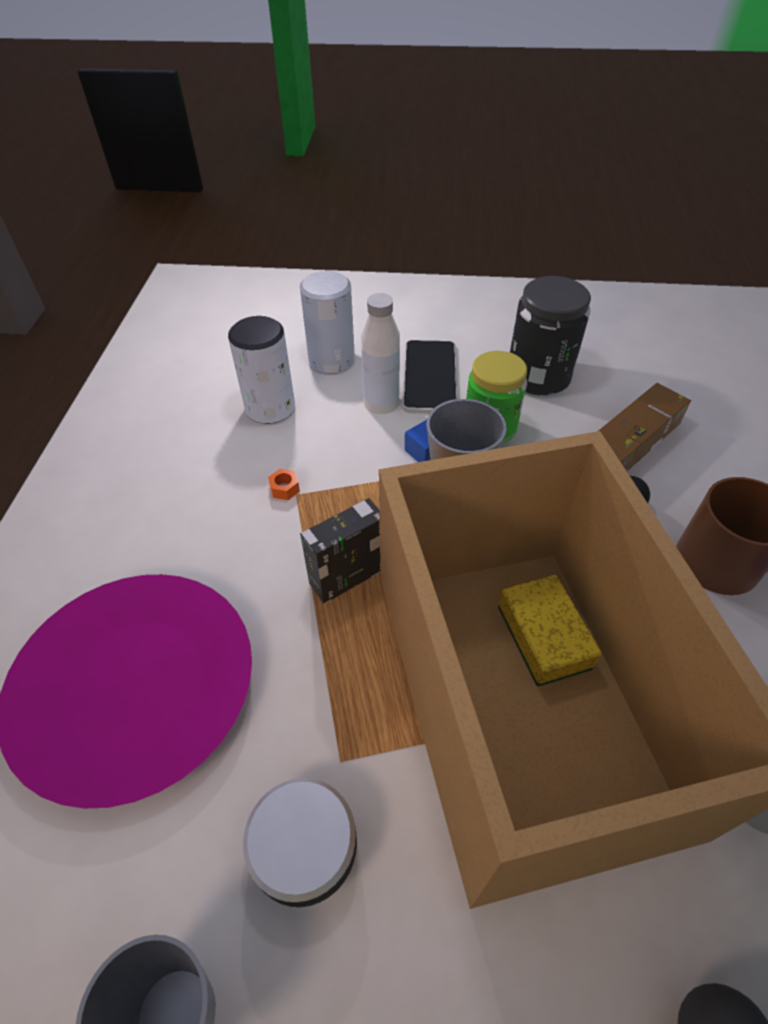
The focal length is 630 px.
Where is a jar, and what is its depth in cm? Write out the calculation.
Location: (550, 331)
Opposite edges: (536, 394), (560, 276)
Size in pixels = √((560 - 536)² + (394 - 276)²) = 120 px
Actual size ≈ 14.7 cm
Distance from the camera = focal length · actual size / size in pixels = 630 · 14.7 / 120 = 77.2 cm
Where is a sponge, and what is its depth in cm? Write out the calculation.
Location: (548, 630)
Opposite edges: (526, 583), (572, 675)
Size in pixels = √((572 - 526)² + (675 - 583)²) = 103 px
Actual size ≈ 9.4 cm
Distance from the camera = focal length · actual size / size in pixels = 630 · 9.4 / 103 = 57.5 cm
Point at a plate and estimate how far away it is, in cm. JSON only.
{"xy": [124, 691], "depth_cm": 57.7}
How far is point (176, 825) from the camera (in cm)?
50.8
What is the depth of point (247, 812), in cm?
51.4
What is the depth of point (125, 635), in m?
0.614
